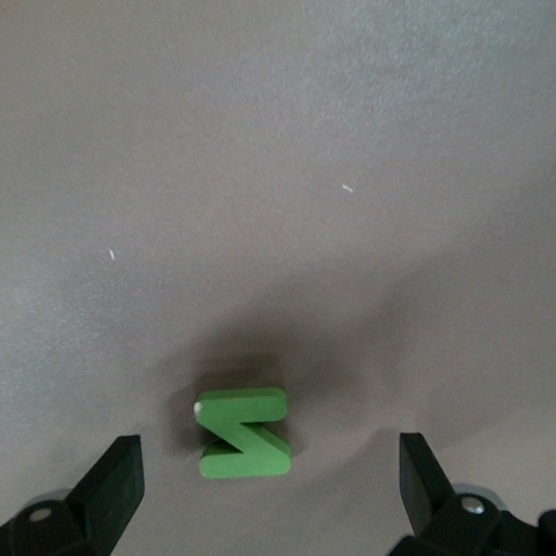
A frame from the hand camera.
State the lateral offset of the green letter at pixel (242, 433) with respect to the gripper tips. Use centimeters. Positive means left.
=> 0.9
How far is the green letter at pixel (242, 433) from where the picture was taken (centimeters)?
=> 15.0
